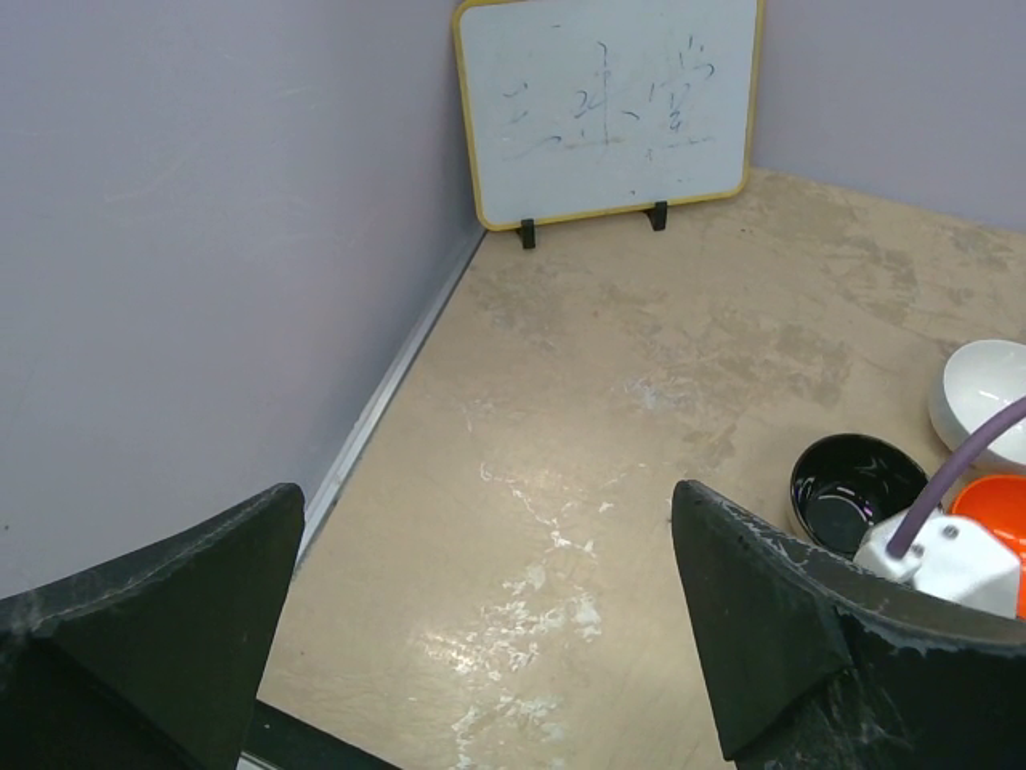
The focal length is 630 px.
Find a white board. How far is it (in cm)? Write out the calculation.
Pixel: (606, 105)
Edges: (465, 114), (751, 114)
Span in pixels = 751 − 465 = 286 px
Real span ≈ 29.7 cm
Distance from the camera = focal length × real span ÷ span in pixels = 630 × 29.7 ÷ 286 = 65.4 cm
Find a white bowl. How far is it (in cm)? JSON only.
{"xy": [981, 380], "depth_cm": 54.0}
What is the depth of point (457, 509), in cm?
53.3
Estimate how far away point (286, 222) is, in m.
0.432
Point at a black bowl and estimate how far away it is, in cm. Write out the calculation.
Pixel: (853, 480)
Edges: (802, 527), (893, 446)
Span in pixels = √((893 − 802)² + (527 − 446)²) = 122 px
Real span ≈ 9.5 cm
Distance from the camera = focal length × real span ÷ span in pixels = 630 × 9.5 ÷ 122 = 49.1 cm
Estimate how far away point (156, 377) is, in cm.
36.5
